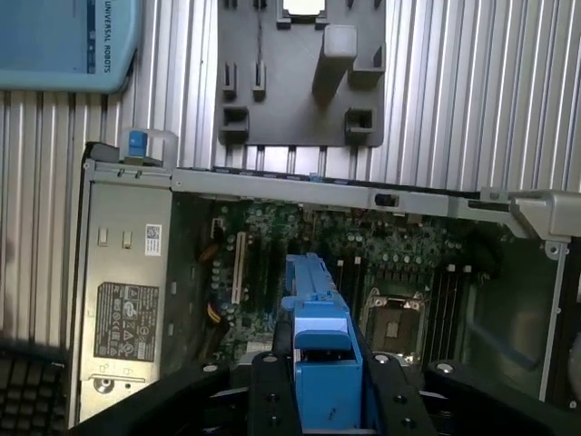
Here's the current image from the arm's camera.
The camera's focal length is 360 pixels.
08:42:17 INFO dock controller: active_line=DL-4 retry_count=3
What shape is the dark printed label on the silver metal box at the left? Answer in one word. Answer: Rectangular.
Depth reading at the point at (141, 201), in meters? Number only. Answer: 0.287
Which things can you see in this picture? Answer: There is an open computer case with a motherboard and power supply, a blue and black gripper, a dark grey plate with raised blocks, a light blue device, part of a keyboard and a ridged metal surface.
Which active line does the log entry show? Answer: The active line is DL-4.
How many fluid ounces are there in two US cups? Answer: There are 16 US fluid ounces in two US cups.
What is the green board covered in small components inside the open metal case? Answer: It is a computer motherboard.
